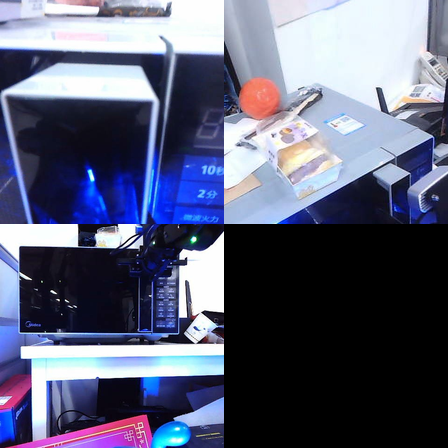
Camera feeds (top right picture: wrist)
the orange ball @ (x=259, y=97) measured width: 8cm
